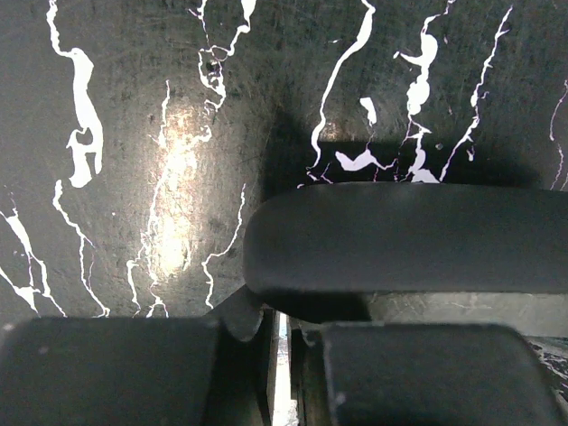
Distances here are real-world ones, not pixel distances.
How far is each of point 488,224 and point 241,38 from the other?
10.4 centimetres

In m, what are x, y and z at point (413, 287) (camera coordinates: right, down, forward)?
(0.032, 0.018, 0.086)

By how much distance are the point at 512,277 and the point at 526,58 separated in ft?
0.313

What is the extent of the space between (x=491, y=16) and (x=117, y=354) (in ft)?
0.519

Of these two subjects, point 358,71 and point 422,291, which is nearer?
point 422,291

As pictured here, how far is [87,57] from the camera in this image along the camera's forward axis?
0.421 ft

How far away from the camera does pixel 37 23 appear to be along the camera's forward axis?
4.89 inches

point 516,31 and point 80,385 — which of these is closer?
point 80,385

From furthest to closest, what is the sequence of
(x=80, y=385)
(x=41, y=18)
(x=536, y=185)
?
(x=536, y=185) > (x=41, y=18) > (x=80, y=385)

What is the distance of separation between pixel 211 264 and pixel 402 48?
0.387 ft

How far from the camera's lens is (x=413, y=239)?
0.313 feet

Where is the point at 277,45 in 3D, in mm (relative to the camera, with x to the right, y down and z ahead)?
(-2, -62, 129)

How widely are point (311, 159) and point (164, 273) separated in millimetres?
83

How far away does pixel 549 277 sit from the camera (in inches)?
3.54

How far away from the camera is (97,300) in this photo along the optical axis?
0.534 ft

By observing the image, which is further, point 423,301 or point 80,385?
point 423,301

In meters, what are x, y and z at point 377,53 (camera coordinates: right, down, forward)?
(0.035, -0.060, 0.132)

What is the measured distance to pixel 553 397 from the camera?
0.095 feet

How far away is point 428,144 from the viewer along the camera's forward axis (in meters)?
0.144

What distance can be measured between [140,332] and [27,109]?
13.9cm

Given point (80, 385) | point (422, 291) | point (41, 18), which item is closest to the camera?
point (80, 385)

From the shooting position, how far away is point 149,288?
16.2cm

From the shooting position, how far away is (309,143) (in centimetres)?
14.2
